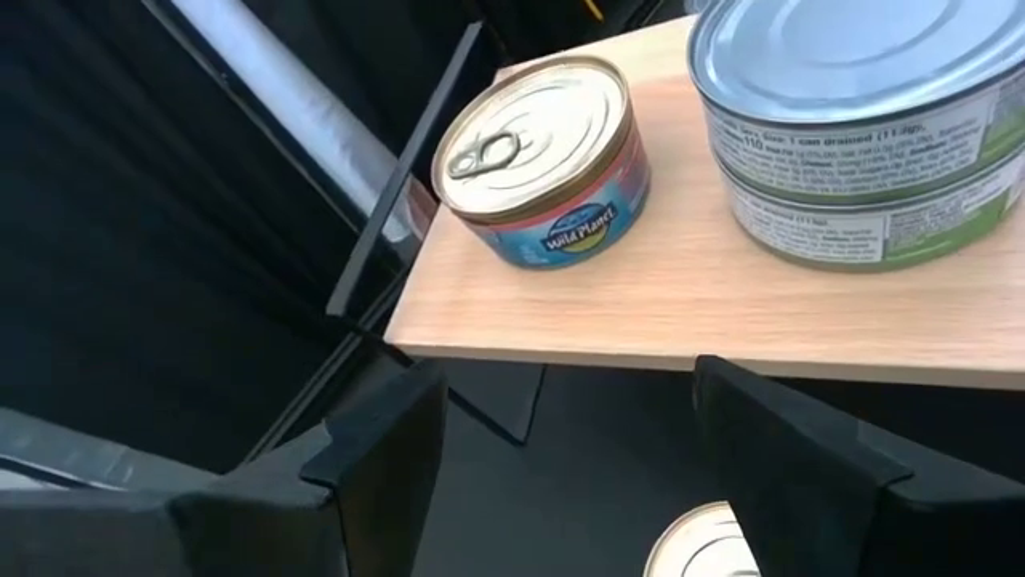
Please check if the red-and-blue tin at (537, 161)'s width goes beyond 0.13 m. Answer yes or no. No.
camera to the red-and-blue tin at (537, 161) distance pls Approximately 194 mm.
